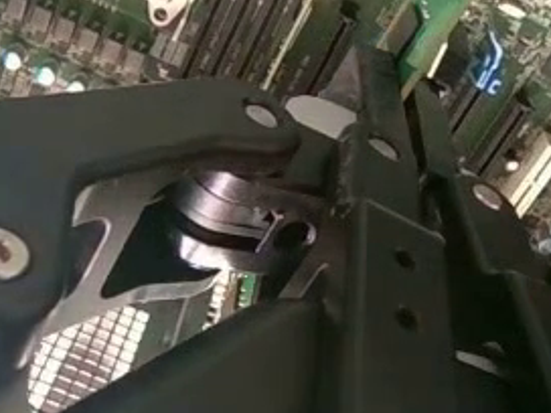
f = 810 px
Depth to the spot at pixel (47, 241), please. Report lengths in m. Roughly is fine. Estimated at 0.08m.
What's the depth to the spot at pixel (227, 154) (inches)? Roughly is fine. Estimated at 4in.
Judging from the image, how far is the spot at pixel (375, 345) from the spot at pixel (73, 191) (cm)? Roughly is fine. Somewhere around 4cm.
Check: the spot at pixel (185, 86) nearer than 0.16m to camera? yes
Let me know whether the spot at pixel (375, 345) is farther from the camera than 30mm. yes
